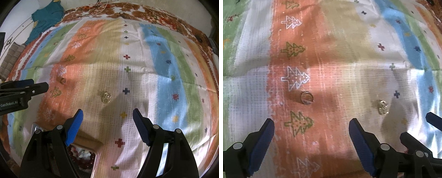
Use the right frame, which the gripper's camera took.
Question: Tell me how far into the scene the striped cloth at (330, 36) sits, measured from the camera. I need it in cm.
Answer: 24.3 cm

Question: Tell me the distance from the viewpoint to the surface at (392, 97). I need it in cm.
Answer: 23.8 cm

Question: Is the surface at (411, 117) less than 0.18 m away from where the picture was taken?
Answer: no

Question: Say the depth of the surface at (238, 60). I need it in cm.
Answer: 17.6 cm

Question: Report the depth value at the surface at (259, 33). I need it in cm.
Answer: 20.6 cm

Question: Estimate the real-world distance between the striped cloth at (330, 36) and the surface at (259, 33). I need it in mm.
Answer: 140 mm

